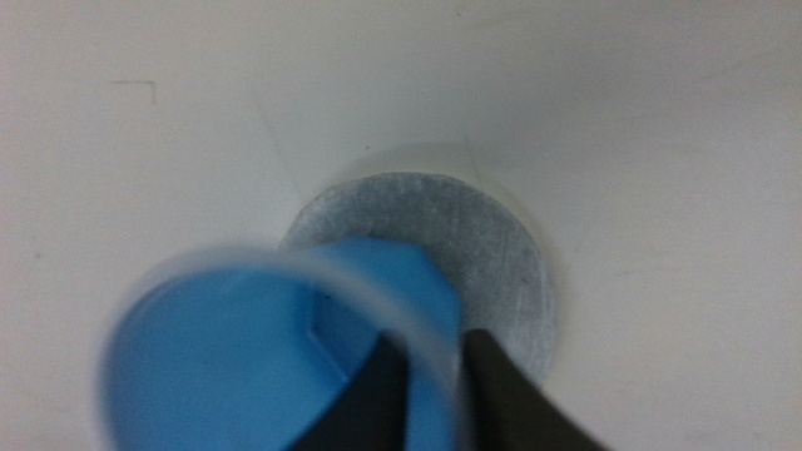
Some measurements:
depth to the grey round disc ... 16 centimetres.
